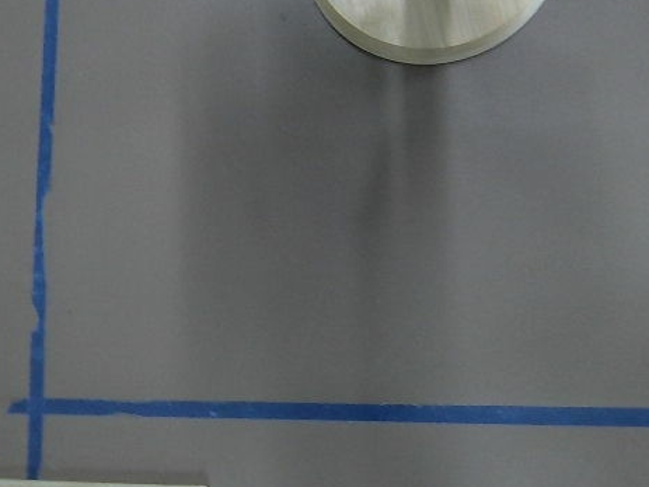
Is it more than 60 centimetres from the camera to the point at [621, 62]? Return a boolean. False
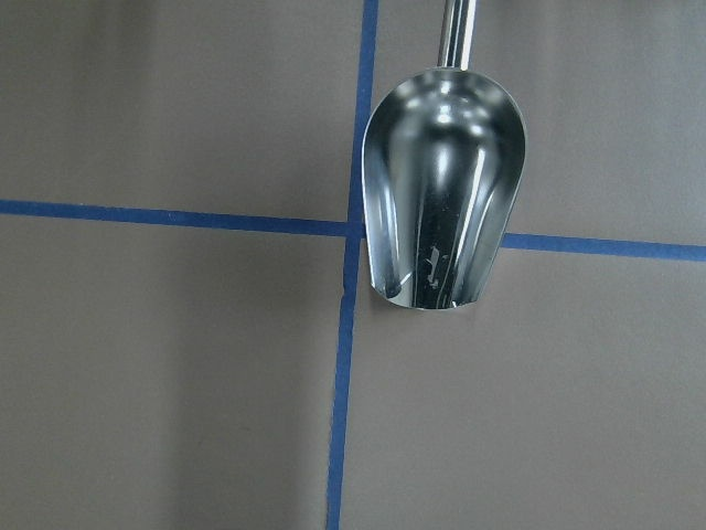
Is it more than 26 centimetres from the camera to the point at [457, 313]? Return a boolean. True
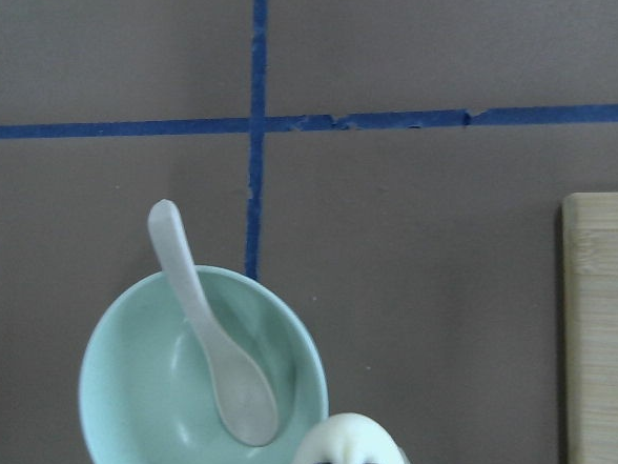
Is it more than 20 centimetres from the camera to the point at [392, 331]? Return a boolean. True
